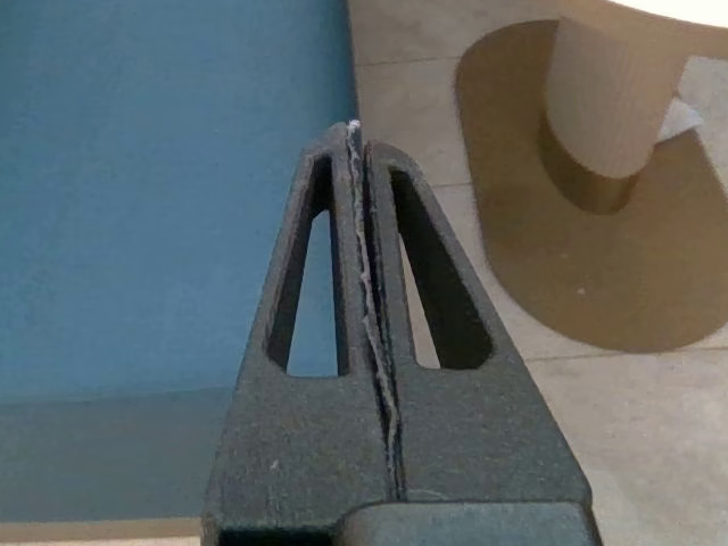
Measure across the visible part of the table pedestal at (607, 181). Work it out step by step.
Real size ≈ 40.7 cm
Endpoints: (481, 224), (703, 150)
Size in the image = √((703 − 481)² + (224 − 150)²) = 234 px
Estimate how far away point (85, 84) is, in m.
0.847
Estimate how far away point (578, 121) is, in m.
1.121
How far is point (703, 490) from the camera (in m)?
0.912
